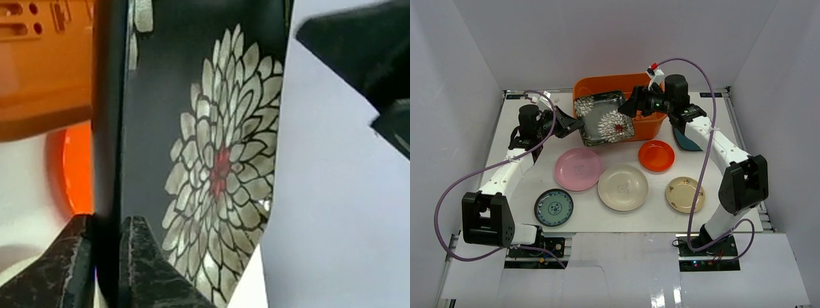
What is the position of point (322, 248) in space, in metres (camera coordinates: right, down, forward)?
(0.184, 0.151, 0.867)

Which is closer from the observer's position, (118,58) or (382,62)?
(118,58)

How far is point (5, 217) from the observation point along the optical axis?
0.39 meters

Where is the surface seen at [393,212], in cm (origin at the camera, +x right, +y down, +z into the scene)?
(27.5, 8.7, 81.7)

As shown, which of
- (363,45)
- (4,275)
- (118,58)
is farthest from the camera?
(4,275)

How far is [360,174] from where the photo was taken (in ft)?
2.71

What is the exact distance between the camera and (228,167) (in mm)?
253

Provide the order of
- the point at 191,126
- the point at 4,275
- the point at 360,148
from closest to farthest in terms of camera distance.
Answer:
the point at 191,126 → the point at 4,275 → the point at 360,148

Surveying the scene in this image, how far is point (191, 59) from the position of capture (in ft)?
0.64

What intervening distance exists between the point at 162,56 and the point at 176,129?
0.098ft

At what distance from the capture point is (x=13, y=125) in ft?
0.67

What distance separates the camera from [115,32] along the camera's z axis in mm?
116

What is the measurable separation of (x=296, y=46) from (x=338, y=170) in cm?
20.1

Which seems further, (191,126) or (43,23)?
(43,23)

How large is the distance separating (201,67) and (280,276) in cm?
74.9

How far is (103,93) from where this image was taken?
0.12 meters

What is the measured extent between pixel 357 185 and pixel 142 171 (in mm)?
706

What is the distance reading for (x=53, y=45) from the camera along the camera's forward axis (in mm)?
434

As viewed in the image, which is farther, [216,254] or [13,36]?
[13,36]

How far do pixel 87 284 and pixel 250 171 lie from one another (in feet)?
0.60

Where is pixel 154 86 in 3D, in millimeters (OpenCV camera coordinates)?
(-17, -22, 172)

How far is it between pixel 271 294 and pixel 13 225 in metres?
0.61

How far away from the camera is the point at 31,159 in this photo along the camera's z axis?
419 millimetres
